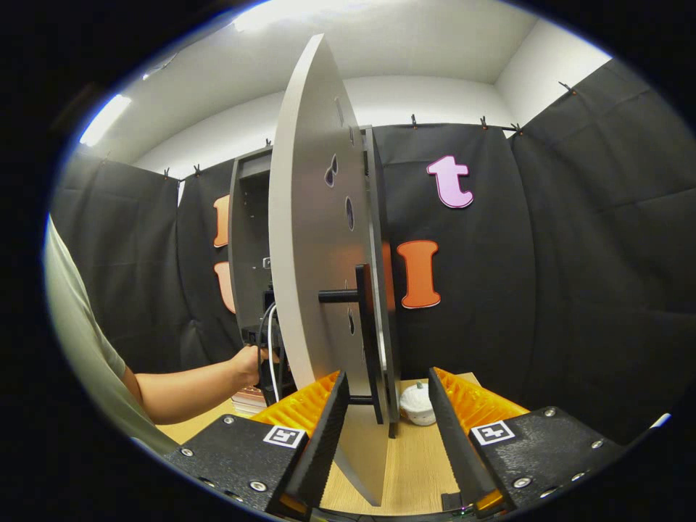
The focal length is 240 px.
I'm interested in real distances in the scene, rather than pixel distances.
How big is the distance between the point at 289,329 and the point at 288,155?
0.363 feet

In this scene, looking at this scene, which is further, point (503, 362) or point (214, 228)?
point (214, 228)

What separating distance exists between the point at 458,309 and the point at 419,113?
1.221 metres

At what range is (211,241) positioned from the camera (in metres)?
1.019

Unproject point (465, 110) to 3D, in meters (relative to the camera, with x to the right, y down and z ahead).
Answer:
(0.658, -1.062, 1.001)

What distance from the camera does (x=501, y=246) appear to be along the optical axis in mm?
781

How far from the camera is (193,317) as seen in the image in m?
0.984

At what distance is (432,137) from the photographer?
0.870 m

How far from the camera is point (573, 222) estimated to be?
54.9 cm

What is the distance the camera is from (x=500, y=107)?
0.967m

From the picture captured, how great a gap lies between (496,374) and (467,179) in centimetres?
98.6

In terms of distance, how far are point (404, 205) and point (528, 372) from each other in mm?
1034

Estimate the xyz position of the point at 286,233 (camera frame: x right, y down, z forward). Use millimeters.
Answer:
(-32, -16, 118)

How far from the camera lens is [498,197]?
0.790 m

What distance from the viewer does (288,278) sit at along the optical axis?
0.119m

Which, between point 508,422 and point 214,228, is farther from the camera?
point 214,228

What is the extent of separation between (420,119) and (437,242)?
838mm

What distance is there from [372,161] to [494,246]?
0.656m

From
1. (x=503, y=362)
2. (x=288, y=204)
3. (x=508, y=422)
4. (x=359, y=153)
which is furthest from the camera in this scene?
(x=503, y=362)

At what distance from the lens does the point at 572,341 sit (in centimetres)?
52.7

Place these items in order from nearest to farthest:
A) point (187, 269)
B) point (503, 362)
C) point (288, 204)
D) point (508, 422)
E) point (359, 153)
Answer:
point (508, 422)
point (288, 204)
point (359, 153)
point (503, 362)
point (187, 269)

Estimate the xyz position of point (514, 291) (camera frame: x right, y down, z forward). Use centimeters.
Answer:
(66.5, 13.7, 75.6)

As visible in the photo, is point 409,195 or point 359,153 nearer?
point 359,153
